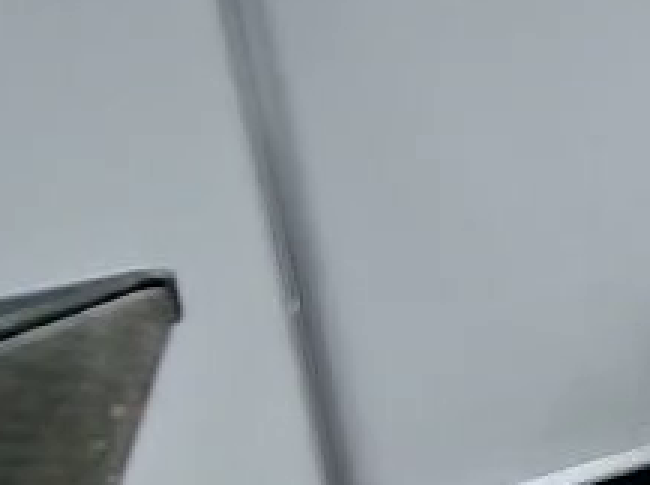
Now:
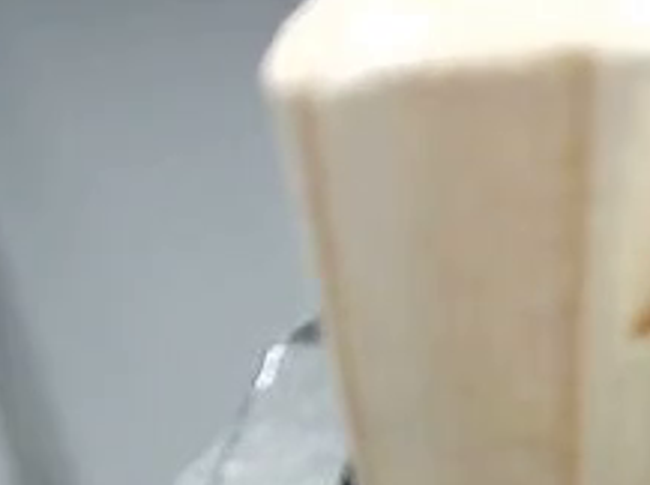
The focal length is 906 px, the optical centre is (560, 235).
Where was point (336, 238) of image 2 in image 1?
moved
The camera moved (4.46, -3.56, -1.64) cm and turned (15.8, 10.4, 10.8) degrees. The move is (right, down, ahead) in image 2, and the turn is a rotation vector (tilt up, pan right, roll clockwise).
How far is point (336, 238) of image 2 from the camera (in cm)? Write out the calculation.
Match in image 1: it moved, so can't triangulate
Estimated depth ≈ 5.4 cm
